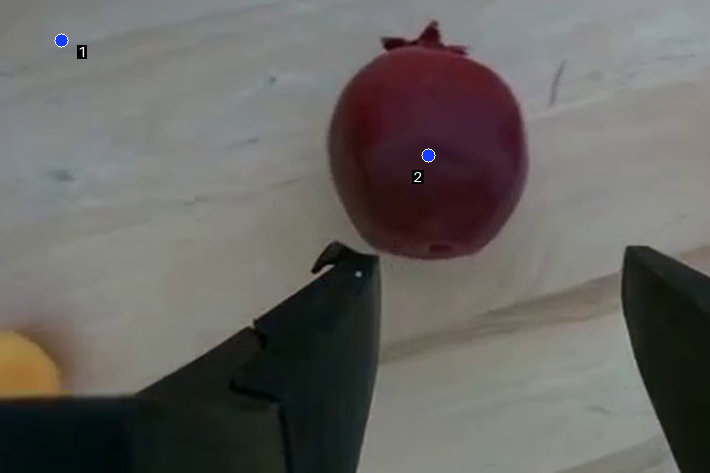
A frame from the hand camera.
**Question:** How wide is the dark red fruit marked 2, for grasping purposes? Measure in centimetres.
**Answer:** 5 cm

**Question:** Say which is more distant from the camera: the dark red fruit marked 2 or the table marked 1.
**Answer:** The table

